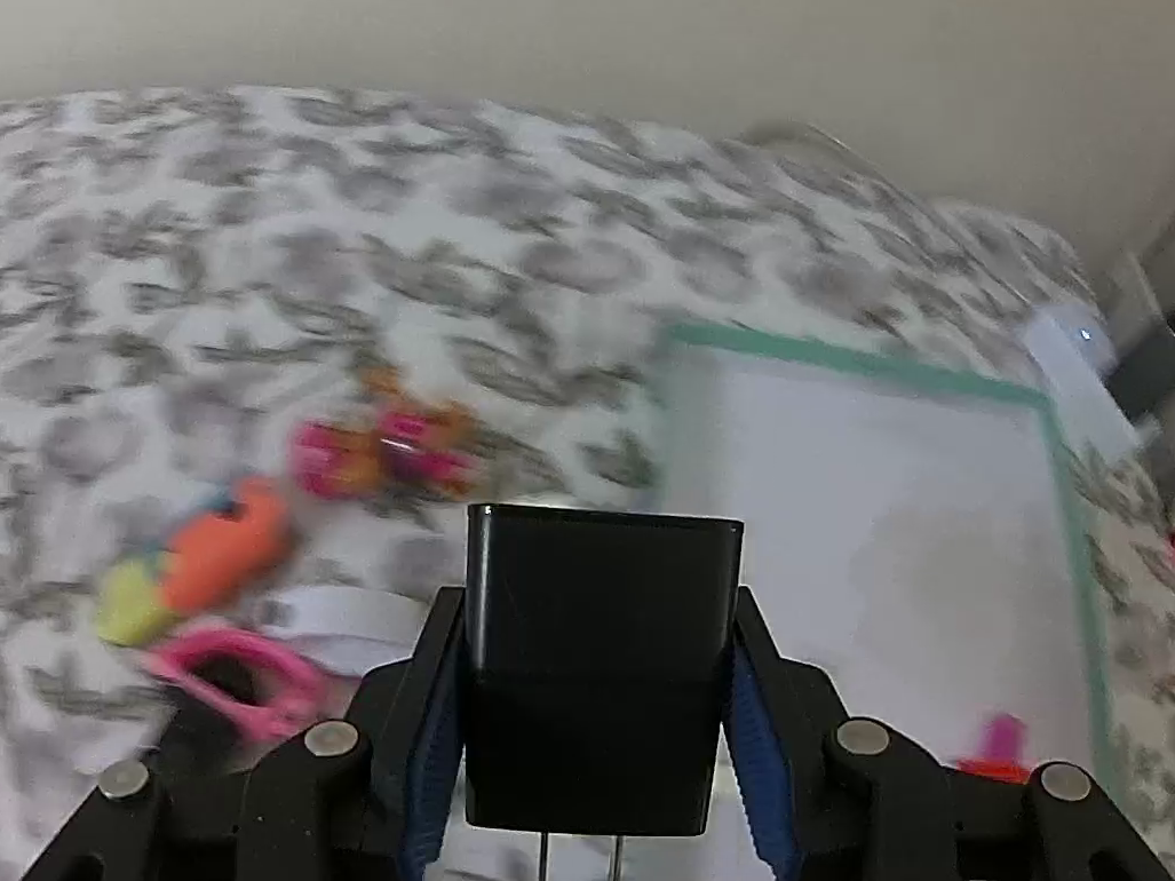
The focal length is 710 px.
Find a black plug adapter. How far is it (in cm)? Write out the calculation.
Pixel: (593, 619)
Edges: (465, 664), (727, 681)
Span in pixels = sqrt((727 - 465)^2 + (681 - 664)^2) = 263 px
Real span ≈ 3.9 cm
Distance from the camera = focal length * real span / span in pixels = 710 * 3.9 / 263 = 10.5 cm
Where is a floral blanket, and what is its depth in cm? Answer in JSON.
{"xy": [40, 325], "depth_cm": 34.0}
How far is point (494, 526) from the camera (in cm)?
10.3
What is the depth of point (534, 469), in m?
0.33
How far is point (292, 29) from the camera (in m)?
0.46
